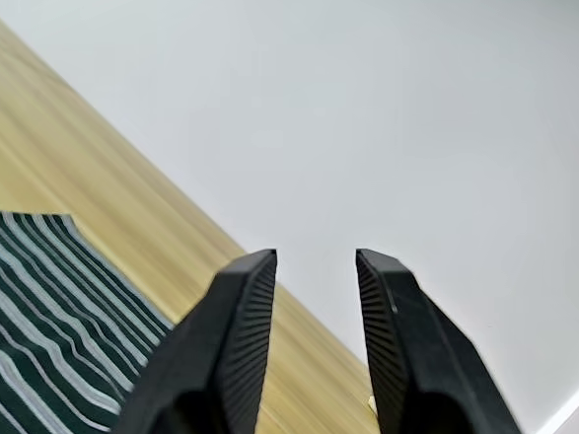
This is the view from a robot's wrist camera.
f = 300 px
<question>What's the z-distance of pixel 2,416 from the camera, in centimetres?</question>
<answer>Approx. 15.9 cm</answer>
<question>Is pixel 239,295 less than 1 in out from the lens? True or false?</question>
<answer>False</answer>
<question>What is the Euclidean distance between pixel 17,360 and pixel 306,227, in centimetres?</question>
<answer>Approx. 54.7 cm</answer>
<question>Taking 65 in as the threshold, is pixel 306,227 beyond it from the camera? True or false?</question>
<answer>False</answer>
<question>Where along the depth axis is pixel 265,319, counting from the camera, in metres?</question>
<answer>Approx. 0.079 m</answer>
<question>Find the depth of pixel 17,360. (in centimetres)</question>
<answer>Approx. 18.8 cm</answer>
